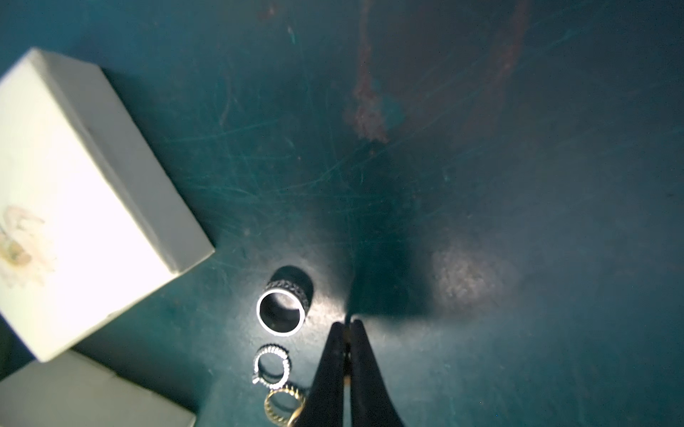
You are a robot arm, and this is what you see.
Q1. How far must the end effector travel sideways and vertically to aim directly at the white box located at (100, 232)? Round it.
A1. Left by 9 centimeters, then up by 4 centimeters

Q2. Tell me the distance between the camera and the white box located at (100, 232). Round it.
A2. 9 centimeters

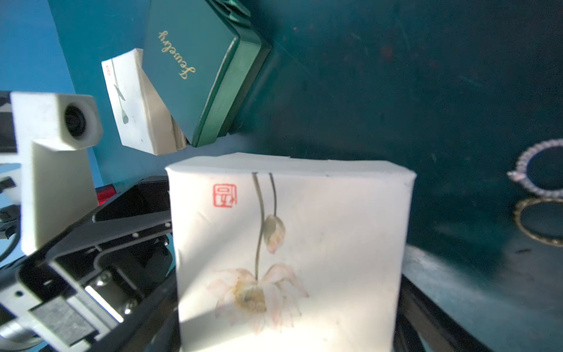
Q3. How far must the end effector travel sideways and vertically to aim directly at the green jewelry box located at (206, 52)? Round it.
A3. Left by 5 centimeters, then up by 9 centimeters

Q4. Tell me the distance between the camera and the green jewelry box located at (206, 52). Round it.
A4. 12 centimeters

